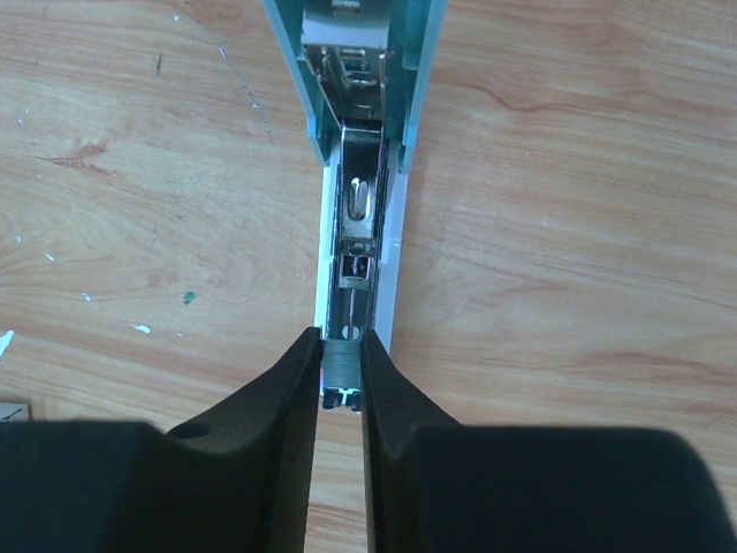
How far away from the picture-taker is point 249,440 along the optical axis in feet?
0.22

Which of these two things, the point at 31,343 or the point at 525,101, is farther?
the point at 31,343

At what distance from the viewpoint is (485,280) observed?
0.19 m

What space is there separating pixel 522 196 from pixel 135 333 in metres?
0.16

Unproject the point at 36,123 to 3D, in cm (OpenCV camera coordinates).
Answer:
(-12.6, -5.8, 18.4)

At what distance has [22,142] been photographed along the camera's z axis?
0.19m

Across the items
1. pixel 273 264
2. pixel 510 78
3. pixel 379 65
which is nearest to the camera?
pixel 379 65

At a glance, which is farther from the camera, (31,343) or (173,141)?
(31,343)

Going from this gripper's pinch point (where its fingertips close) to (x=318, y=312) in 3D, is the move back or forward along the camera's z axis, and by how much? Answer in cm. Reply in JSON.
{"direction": "forward", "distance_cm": 3.8}

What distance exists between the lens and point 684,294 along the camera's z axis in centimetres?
18.8

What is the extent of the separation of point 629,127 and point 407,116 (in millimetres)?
97

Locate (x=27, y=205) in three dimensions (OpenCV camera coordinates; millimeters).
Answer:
(-135, -28, 192)

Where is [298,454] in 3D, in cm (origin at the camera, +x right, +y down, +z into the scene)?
(-1.3, 3.3, 9.3)

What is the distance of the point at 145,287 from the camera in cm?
19.9

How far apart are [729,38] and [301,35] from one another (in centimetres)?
15.5

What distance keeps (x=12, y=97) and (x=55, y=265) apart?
0.07m

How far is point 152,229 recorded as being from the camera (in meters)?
0.19

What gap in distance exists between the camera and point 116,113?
181 mm

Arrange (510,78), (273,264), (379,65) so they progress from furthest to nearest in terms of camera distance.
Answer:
(273,264), (510,78), (379,65)

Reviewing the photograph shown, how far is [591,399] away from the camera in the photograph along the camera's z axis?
0.20 metres

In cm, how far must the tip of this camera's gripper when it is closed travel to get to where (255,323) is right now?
6.3

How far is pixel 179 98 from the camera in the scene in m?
0.18

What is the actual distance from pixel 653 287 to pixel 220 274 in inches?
6.56

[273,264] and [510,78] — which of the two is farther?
[273,264]

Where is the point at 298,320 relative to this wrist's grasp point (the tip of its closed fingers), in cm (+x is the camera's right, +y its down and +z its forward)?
(-2.0, -0.1, 5.0)

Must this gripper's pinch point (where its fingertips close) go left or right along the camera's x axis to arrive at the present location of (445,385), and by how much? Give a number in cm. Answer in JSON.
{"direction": "right", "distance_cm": 4.0}

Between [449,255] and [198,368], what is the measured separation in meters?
0.11
